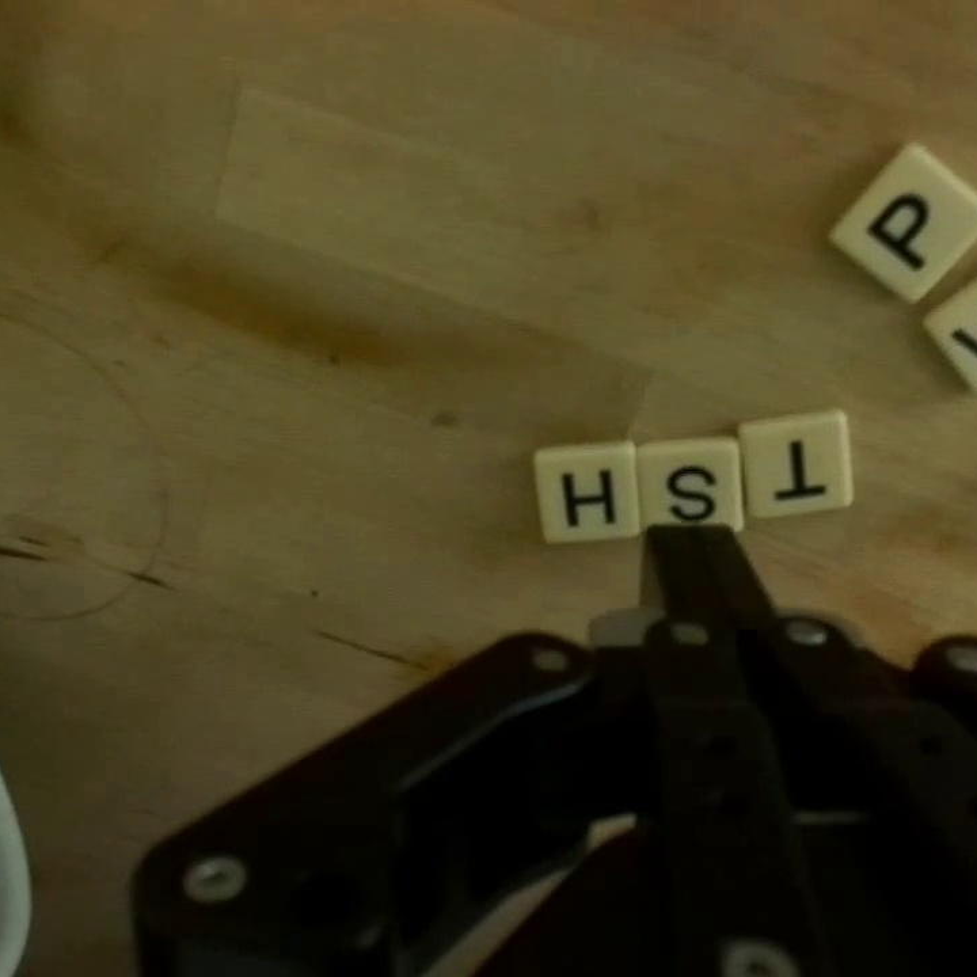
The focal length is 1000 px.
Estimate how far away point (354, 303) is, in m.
0.178
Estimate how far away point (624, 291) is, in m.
0.173
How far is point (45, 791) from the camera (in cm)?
23.7
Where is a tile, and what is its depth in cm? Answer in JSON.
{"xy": [915, 221], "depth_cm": 16.0}
